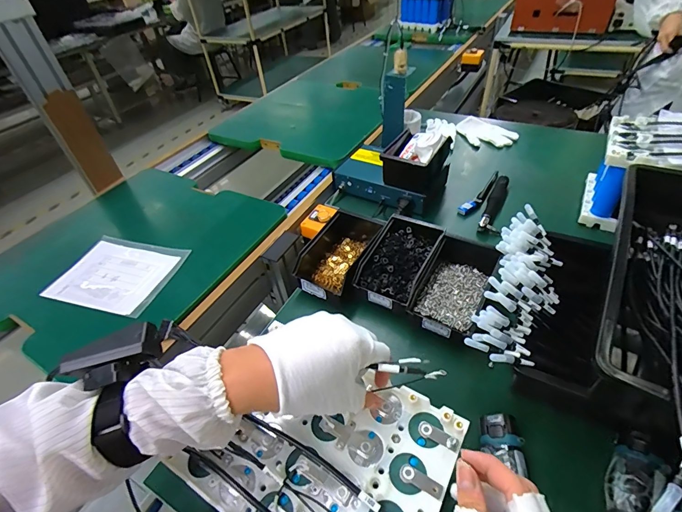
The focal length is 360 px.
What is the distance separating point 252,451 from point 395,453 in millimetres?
135

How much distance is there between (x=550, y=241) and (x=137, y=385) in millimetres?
600

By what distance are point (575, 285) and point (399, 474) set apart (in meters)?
0.382

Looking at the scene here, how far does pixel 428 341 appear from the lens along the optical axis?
1.874 ft

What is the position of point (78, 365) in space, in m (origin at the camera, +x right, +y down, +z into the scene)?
(-0.211, 0.088, 0.286)

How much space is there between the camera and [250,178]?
197.3 cm

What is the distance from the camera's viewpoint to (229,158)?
1097 millimetres

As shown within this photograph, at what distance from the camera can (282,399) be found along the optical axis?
0.905 feet

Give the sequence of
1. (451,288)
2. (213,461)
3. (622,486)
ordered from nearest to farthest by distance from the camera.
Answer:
1. (213,461)
2. (622,486)
3. (451,288)

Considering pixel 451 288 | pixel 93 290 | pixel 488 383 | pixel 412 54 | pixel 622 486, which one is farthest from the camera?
pixel 412 54

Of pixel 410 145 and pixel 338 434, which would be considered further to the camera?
pixel 410 145

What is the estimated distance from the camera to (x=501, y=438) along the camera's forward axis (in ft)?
1.431

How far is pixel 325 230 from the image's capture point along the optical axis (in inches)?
26.60

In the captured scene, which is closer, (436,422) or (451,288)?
(436,422)

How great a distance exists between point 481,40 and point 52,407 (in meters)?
2.071

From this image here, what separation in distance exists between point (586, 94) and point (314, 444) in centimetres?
241.4

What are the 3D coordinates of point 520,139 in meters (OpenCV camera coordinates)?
(0.495, -0.322, 0.989)

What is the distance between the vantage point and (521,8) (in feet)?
5.366

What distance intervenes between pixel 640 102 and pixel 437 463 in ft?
4.690

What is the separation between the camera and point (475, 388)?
0.541 m

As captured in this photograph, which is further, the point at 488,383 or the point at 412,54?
the point at 412,54

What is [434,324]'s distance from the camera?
21.74 inches

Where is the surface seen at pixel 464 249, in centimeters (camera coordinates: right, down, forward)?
(22.1, -1.2, 64.1)
